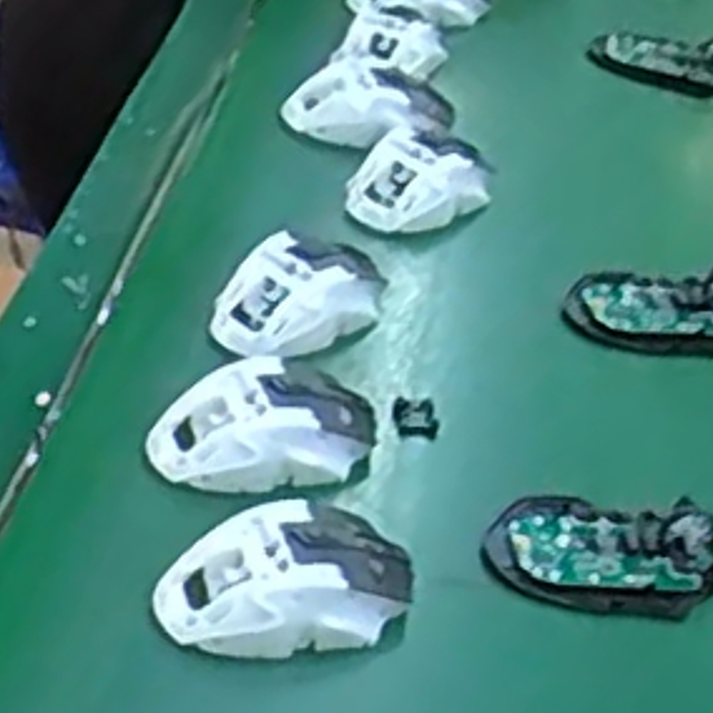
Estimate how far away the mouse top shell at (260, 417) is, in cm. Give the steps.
Opposite edges: (147, 433), (375, 433)
Physical span ≈ 11.3 cm
Span in the image = 375 − 147 = 228 px
Focal length ≈ 1450 px
Distance from the camera = focal length × physical span ÷ span in the image = 1450 × 11.3 ÷ 228 = 71.9 cm
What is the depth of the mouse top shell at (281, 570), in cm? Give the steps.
Opposite edges: (150, 602), (412, 570)
Physical span ≈ 11.7 cm
Span in the image = √((412 − 150)² + (602 − 570)²) = 264 px
Distance from the camera = focal length × physical span ÷ span in the image = 1450 × 11.7 ÷ 264 = 64.3 cm
